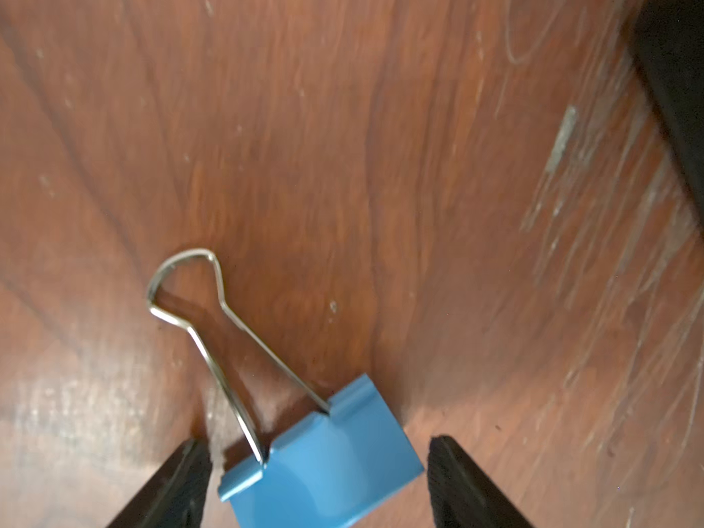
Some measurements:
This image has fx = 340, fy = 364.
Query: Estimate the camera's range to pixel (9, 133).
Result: 6.3 centimetres
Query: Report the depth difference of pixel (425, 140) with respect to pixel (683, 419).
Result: -5.7 centimetres
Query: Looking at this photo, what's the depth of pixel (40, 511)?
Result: 8.4 centimetres
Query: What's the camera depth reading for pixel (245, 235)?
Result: 8.1 centimetres
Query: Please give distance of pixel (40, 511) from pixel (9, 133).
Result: 9.1 centimetres
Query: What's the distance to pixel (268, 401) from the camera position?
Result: 9.4 centimetres
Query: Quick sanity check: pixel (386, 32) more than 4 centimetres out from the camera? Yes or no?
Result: yes
